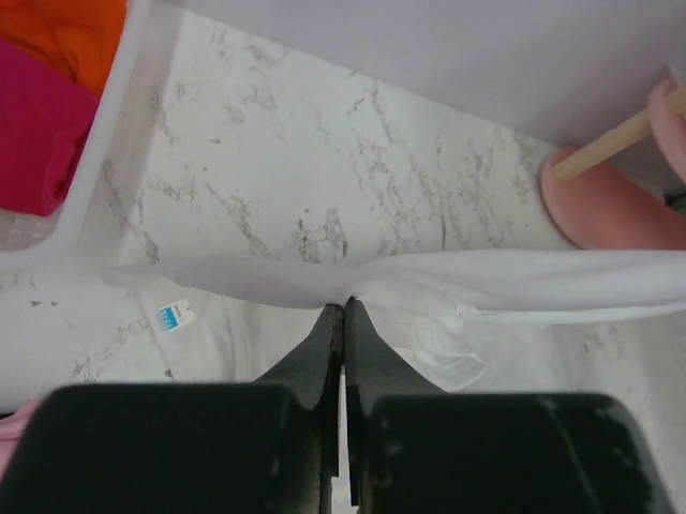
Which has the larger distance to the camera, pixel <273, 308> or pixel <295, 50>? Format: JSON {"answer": "pixel <295, 50>"}
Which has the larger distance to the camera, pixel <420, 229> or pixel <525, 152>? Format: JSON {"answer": "pixel <525, 152>"}
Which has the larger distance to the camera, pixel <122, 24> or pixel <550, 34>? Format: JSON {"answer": "pixel <550, 34>"}
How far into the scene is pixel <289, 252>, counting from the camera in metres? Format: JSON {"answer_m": 0.456}
